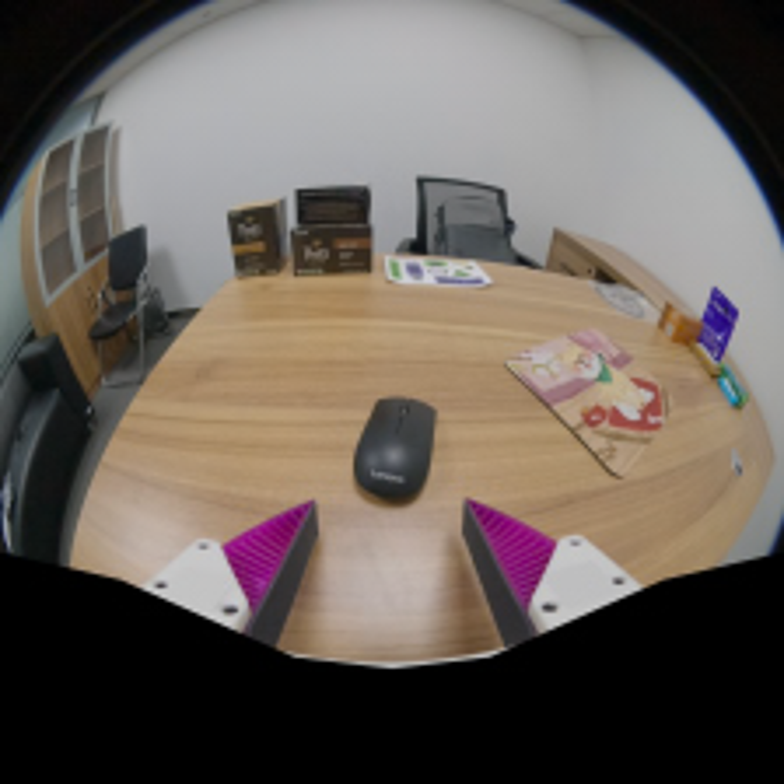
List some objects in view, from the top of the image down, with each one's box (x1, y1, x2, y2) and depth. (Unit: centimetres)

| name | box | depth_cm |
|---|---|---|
| black chair | [396, 175, 542, 270] | 107.6 |
| dark brown box | [294, 186, 371, 228] | 45.1 |
| dark brown box | [228, 200, 287, 276] | 47.2 |
| dark brown box | [290, 224, 374, 276] | 49.8 |
| wooden cabinet | [546, 228, 693, 315] | 113.6 |
| white printed paper | [385, 256, 494, 287] | 56.7 |
| colorful mouse pad | [508, 329, 668, 476] | 34.6 |
| black computer mouse | [354, 399, 438, 500] | 23.5 |

